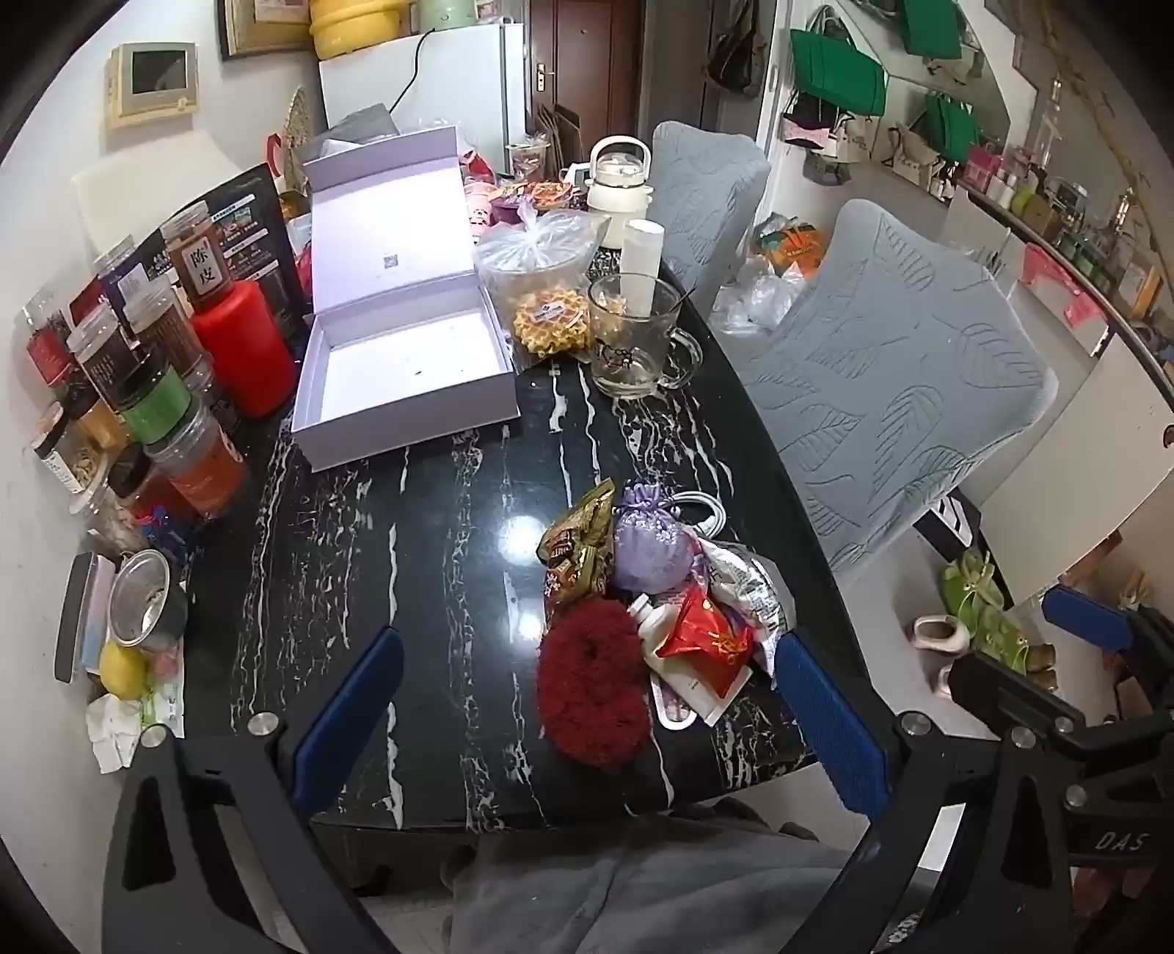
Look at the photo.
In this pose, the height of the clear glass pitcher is 0.109 m.
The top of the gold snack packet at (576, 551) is 0.064 m above the table.
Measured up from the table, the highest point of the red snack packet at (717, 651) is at 0.052 m.
